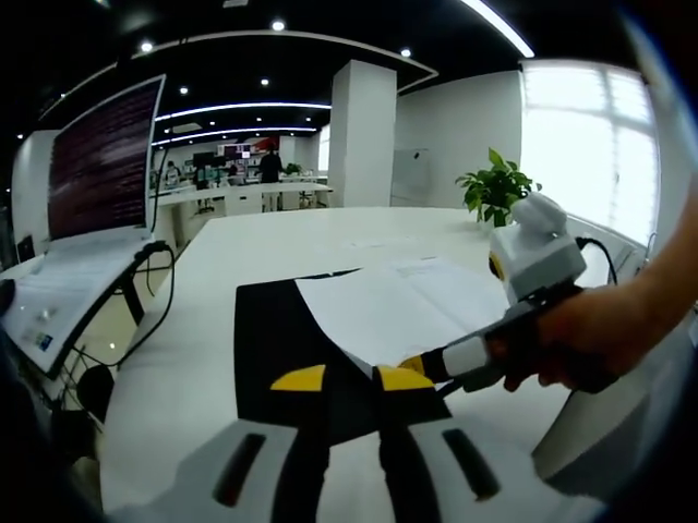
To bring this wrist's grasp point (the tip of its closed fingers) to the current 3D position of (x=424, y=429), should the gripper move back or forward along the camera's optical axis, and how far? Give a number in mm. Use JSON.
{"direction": "back", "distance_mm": 63}

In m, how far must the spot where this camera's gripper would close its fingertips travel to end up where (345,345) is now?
0.161

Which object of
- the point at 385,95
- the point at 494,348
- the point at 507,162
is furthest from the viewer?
the point at 385,95

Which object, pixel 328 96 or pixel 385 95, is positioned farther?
pixel 328 96

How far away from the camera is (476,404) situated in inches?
7.11

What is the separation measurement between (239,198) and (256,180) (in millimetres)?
2590

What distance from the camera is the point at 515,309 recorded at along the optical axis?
12.1cm

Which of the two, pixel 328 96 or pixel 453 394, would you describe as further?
pixel 328 96

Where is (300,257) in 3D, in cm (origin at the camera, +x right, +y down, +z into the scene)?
(-12.0, -0.9, 53.0)

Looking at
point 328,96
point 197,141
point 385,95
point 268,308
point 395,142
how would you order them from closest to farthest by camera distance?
point 268,308 → point 385,95 → point 395,142 → point 328,96 → point 197,141

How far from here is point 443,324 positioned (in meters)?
0.302

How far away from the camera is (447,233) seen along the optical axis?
0.823 metres

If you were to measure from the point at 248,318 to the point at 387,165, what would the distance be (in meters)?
3.097

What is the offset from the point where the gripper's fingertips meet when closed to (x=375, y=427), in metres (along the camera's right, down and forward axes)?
(0.018, 0.093, 0.053)

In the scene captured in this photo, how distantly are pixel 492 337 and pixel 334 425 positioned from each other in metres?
0.154

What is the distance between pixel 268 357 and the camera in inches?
9.57

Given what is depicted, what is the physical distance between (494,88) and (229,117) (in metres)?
6.051

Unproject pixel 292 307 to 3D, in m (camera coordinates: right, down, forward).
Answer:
(-0.091, 0.072, 0.343)

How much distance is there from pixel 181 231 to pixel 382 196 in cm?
289.3

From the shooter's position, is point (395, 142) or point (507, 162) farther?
point (395, 142)

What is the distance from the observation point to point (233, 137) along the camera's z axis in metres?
5.410

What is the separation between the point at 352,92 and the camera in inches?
92.66

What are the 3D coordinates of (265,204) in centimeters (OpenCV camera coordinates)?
(-178.7, -119.1, 444.6)

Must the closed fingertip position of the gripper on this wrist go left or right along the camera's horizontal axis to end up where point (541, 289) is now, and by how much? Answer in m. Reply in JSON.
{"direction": "right", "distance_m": 0.123}

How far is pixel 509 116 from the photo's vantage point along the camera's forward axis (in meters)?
1.794

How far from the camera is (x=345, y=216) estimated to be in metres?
0.985

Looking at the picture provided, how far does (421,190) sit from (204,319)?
3.508m
